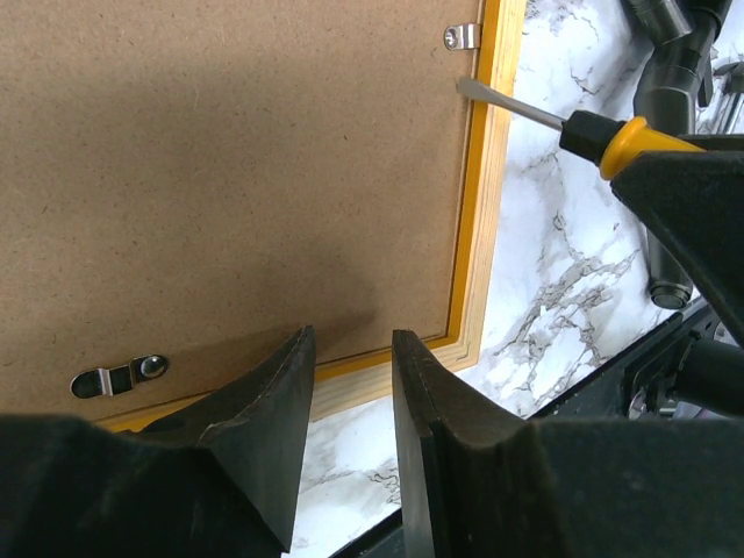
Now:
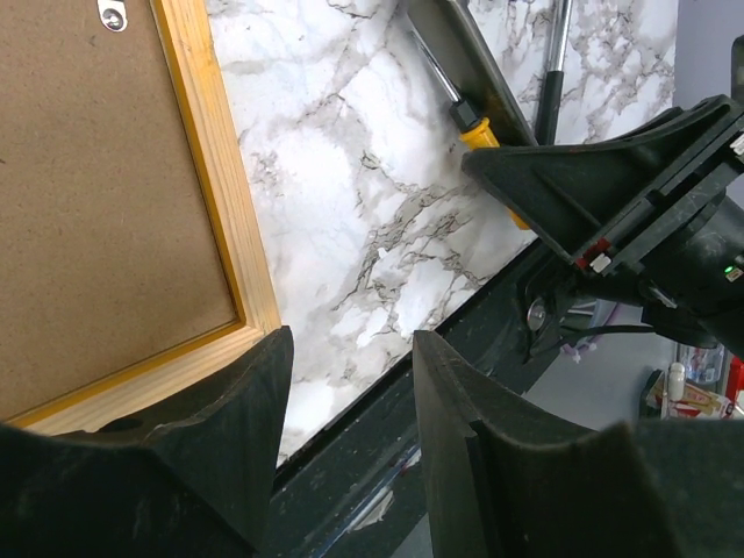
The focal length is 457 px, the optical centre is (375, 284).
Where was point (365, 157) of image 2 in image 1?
[557, 217]
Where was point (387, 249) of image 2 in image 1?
[547, 308]
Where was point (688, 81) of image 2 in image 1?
out of view
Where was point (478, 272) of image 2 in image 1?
[602, 350]
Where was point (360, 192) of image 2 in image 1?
[544, 248]
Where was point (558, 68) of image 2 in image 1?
hidden
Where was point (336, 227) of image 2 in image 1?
[519, 276]
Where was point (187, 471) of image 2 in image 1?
on the gripper
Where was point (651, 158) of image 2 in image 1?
out of view
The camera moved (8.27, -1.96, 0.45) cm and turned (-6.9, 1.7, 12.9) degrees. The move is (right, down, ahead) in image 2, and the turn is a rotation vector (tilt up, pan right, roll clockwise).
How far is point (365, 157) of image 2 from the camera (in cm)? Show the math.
Same point in image 1: (557, 217)
Lens distortion: small
With the camera's turn undone = (557, 217) rotated by (6.9, -1.7, -12.9) degrees = (521, 122)
Disparity in x = 521 - 365 = 156 px
Pixels from centre = 521 - 375 = 146 px
Depth = (focal length · move right - pixels from centre · move ahead) / disparity = (457 · 8.27 - 146 · 0.45) / 156 = (3779.39 - 65.7) / 156 = 3713.69 / 156 = 23.8 cm
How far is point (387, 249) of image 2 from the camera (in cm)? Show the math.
Same point in image 1: (547, 308)
Lens distortion: small
With the camera's turn undone = (547, 308) rotated by (6.9, -1.7, -12.9) degrees = (528, 216)
Disparity in x = 528 - 387 = 141 px
Pixels from centre = 528 - 375 = 153 px
Depth = (focal length · move right - pixels from centre · move ahead) / disparity = (457 · 8.27 - 153 · 0.45) / 141 = (3779.39 - 68.85) / 141 = 3710.54 / 141 = 26.3 cm
